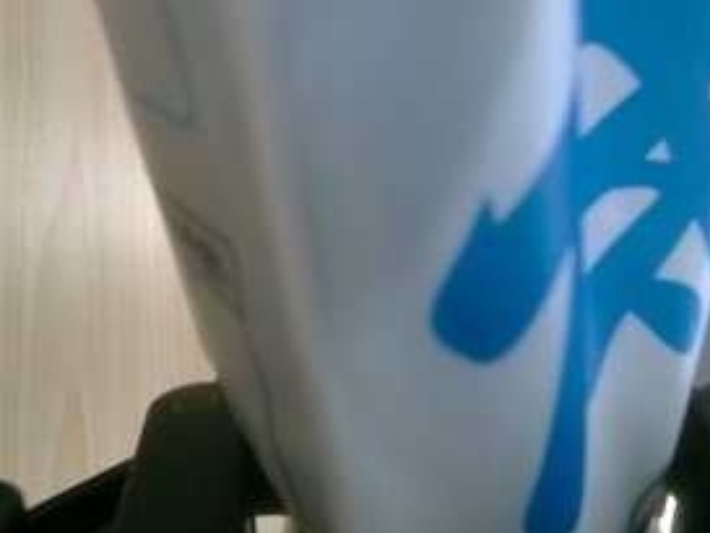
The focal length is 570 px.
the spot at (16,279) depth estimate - 6.6 inches
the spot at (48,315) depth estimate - 7.1 inches
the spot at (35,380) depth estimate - 6.9 inches
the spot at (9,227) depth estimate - 6.5 inches
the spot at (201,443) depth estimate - 2.7 inches
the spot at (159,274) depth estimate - 9.6 inches
